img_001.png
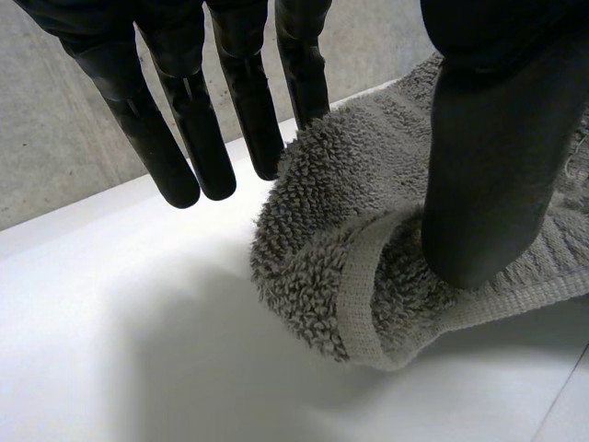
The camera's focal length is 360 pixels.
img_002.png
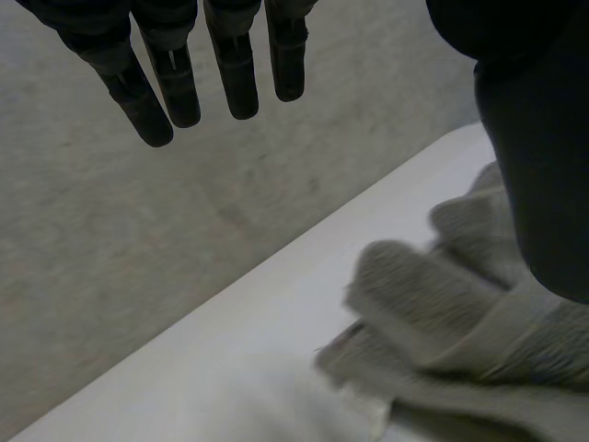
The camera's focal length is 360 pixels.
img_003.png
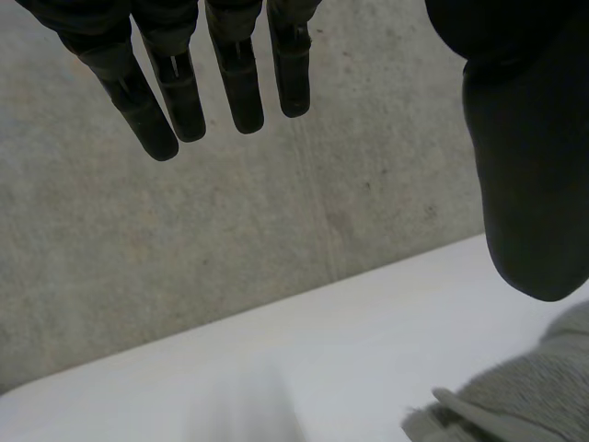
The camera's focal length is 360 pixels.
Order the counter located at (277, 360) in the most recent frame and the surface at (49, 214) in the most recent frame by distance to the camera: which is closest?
The counter located at (277, 360) in the most recent frame
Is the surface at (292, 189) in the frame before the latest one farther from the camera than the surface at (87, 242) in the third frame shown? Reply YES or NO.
YES
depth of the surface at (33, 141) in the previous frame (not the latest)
~50.1cm
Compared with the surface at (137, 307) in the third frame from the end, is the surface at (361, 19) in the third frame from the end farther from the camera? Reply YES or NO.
YES
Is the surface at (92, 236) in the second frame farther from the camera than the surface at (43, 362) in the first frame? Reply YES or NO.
YES
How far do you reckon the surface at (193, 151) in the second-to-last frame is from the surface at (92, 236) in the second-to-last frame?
~20.5cm
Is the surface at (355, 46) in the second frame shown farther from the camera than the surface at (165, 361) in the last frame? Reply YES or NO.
YES
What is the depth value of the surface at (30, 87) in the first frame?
~43.7cm
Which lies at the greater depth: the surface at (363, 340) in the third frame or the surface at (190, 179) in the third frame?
The surface at (190, 179) in the third frame
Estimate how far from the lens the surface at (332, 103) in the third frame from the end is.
~72.8cm
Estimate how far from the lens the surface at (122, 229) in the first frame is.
~32.2cm
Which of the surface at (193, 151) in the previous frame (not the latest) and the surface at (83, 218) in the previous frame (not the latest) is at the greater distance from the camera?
The surface at (193, 151) in the previous frame (not the latest)
